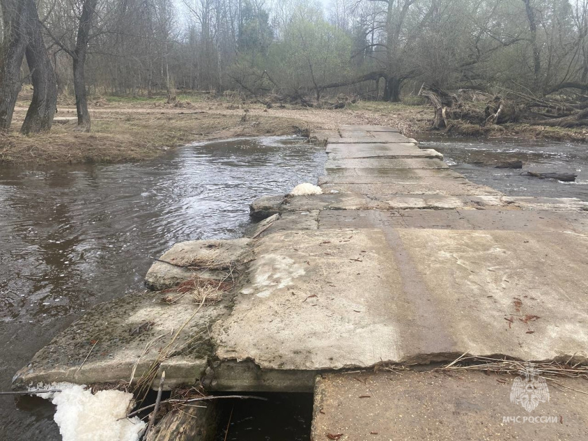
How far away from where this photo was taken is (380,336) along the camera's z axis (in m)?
2.08

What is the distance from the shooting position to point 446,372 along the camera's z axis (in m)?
1.87

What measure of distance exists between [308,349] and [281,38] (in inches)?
1370

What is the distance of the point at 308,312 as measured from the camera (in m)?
2.30

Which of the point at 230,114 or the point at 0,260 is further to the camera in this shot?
the point at 230,114

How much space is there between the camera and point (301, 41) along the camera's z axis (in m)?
25.7

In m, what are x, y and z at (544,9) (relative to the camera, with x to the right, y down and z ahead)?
(11.10, -9.37, 17.69)

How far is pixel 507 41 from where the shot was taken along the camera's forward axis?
18031 mm

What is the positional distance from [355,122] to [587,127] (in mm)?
7835

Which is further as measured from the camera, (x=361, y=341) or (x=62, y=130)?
(x=62, y=130)

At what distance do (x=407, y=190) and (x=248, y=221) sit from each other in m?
2.21

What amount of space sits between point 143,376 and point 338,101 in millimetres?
22381

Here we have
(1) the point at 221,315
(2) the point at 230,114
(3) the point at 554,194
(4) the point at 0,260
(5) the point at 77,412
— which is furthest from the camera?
(2) the point at 230,114

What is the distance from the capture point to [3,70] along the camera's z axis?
364 inches

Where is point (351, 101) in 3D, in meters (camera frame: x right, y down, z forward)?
(3.25, -6.68, 22.45)

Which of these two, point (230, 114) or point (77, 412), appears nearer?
point (77, 412)

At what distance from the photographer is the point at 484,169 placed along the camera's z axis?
8.33m

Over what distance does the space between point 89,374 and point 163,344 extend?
375mm

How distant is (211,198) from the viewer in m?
6.25

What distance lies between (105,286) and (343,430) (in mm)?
2541

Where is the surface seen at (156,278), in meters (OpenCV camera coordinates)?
(-1.06, 0.45, 3.08)

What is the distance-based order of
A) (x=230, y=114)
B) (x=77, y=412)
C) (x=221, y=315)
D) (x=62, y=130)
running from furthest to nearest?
(x=230, y=114) > (x=62, y=130) > (x=221, y=315) > (x=77, y=412)

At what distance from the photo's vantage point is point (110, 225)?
4934 mm
